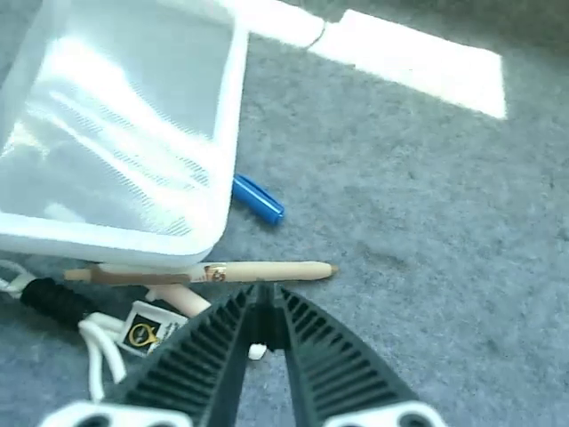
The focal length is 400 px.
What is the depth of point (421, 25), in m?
0.34
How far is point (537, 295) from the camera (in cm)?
26.3
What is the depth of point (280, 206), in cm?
24.4
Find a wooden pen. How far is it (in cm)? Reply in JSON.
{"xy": [214, 273], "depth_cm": 21.5}
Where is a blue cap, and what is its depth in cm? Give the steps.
Pixel: (259, 198)
Opposite edges: (249, 209), (264, 190)
Span in pixels = √((264 − 249)² + (209 − 190)²) = 24 px
Actual span ≈ 1.5 cm
Depth = focal length × actual span / span in pixels = 400 × 1.5 / 24 = 25.0 cm
